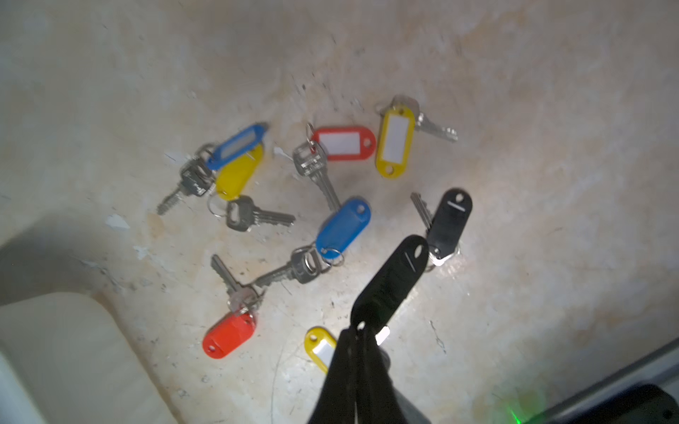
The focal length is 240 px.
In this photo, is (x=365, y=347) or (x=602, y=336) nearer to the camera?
(x=365, y=347)

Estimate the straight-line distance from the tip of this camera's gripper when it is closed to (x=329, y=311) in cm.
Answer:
9.6

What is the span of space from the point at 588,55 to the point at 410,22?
127 millimetres

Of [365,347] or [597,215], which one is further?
[597,215]

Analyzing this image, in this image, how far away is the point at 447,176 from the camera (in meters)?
0.176

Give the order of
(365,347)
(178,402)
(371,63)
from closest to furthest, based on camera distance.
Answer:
(365,347), (371,63), (178,402)

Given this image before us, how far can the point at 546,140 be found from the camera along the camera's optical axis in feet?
0.562

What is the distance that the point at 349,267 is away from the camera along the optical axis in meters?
0.184

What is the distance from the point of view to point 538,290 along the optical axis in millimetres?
179

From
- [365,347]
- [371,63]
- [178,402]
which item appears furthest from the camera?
[178,402]

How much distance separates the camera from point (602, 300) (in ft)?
0.580

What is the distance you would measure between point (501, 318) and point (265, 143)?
0.218 metres

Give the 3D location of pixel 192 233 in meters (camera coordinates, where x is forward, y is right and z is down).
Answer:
(0.189, -0.123, 0.019)

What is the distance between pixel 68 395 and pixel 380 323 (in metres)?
0.183

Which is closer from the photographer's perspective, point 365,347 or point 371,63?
point 365,347

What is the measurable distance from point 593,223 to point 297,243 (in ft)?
0.719

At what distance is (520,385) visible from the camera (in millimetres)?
184

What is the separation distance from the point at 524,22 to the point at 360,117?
0.130m

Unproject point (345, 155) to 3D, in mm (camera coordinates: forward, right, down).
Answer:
(177, -1, -36)

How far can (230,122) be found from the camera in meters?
0.180

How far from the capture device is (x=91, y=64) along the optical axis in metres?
0.183

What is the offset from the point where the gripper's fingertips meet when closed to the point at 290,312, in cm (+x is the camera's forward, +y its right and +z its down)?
(9.4, -4.5, 2.6)

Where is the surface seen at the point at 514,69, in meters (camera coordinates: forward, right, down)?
(0.169, 0.119, -0.093)

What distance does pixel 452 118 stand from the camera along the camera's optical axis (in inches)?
6.80

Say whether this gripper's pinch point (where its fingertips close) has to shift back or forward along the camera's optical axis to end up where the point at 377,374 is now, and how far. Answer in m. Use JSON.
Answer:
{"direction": "back", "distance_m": 0.025}

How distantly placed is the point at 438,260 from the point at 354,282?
6.6 cm

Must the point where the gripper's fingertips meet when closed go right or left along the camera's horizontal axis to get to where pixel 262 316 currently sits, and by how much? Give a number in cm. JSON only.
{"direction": "left", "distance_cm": 6.8}
